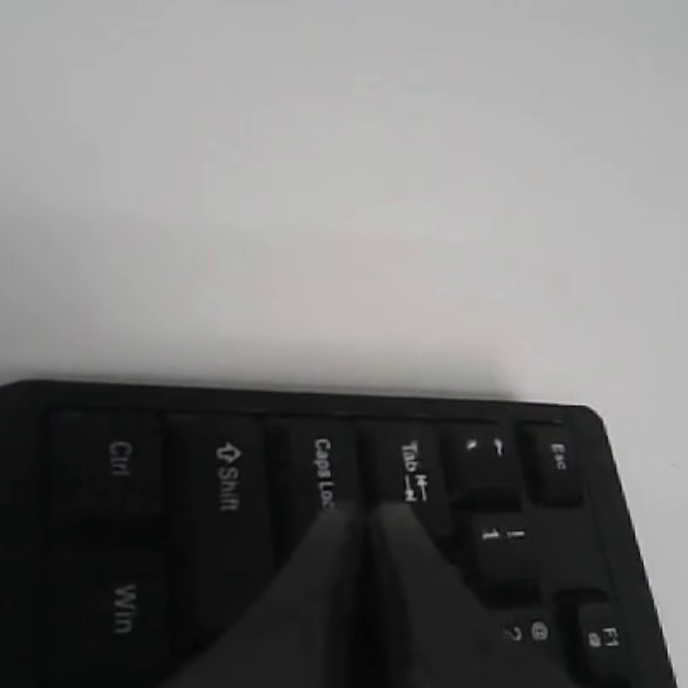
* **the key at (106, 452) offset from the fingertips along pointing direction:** 2.9 centimeters
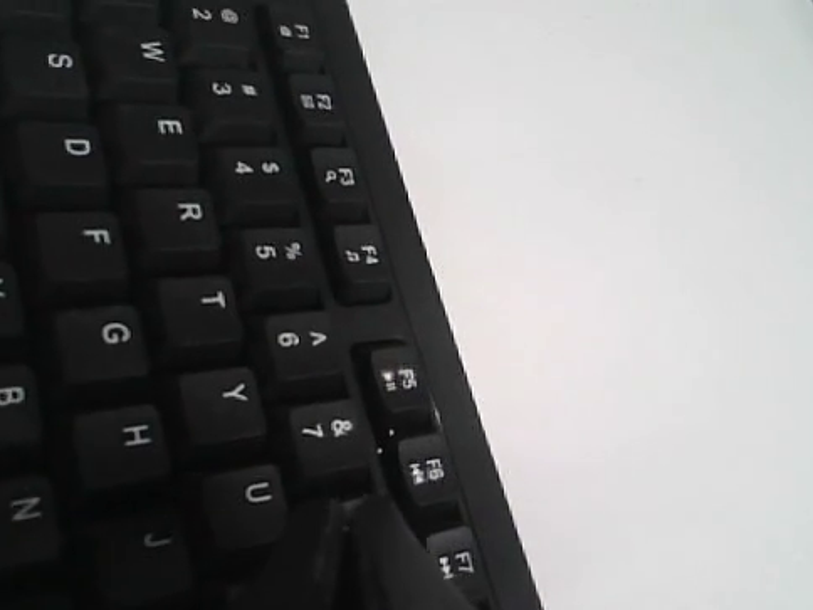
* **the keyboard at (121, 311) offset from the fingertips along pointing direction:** 4.1 centimeters
